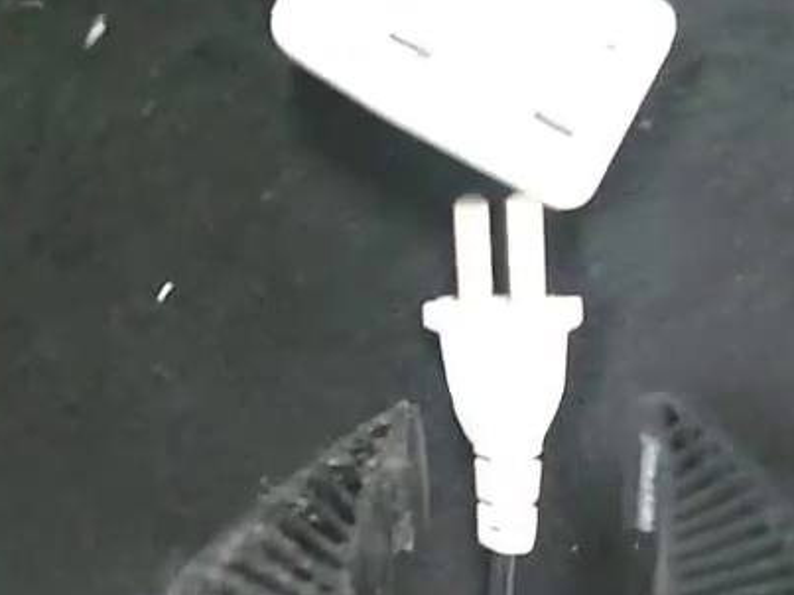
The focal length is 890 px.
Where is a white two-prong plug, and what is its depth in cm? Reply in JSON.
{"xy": [505, 343], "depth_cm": 12.9}
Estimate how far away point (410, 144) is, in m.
0.136
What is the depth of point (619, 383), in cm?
14.4
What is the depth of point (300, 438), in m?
0.141
